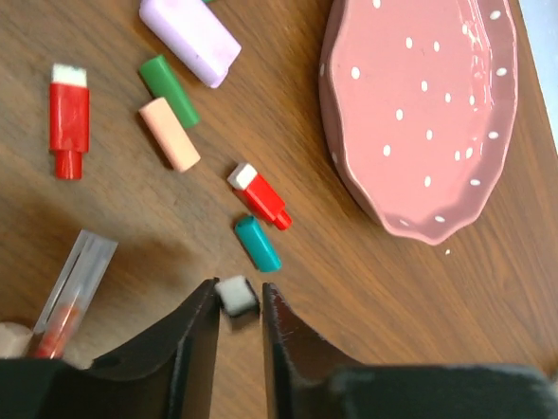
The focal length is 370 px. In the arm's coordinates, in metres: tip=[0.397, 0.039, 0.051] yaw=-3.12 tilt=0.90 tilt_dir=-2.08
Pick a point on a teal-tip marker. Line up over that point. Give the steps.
Teal-tip marker: at (249, 231)
Where the gripper would land: (240, 290)
Offset right in the image ≈ 0.023 m
Offset up in the image ≈ 0.019 m
Image right, in the arm's axes = (cos(yaw), sin(yaw)) = (cos(-3.12), sin(-3.12)) = (-1.000, -0.022)
Image up, in the arm's axes = (-sin(yaw), cos(yaw)) = (0.022, -1.000)
Move = offset right * image right + offset up * image up = 0.023 * (-1.000, -0.022) + 0.019 * (0.022, -1.000) = (-0.023, -0.020) m
New position = tip + move = (0.397, 0.039) + (-0.023, -0.020) = (0.374, 0.019) m
Distance to move = sqrt((-0.023)^2 + (-0.020)^2) = 0.030 m
Lined up already (within 0.02 m)? 0.030 >= 0.02, so no
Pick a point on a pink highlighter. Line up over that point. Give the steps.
Pink highlighter: at (184, 23)
Where the gripper would land: (240, 290)
Offset right in the image ≈ -0.015 m
Offset up in the image ≈ 0.105 m
Image right, in the arm's axes = (cos(yaw), sin(yaw)) = (cos(-3.12), sin(-3.12)) = (-1.000, -0.022)
Image up, in the arm's axes = (-sin(yaw), cos(yaw)) = (0.022, -1.000)
Move = offset right * image right + offset up * image up = -0.015 * (-1.000, -0.022) + 0.105 * (0.022, -1.000) = (0.017, -0.105) m
New position = tip + move = (0.397, 0.039) + (0.017, -0.105) = (0.414, -0.066) m
Distance to move = sqrt(0.017^2 + (-0.105)^2) = 0.106 m
Lined up already (within 0.02 m)? 0.106 >= 0.02, so no
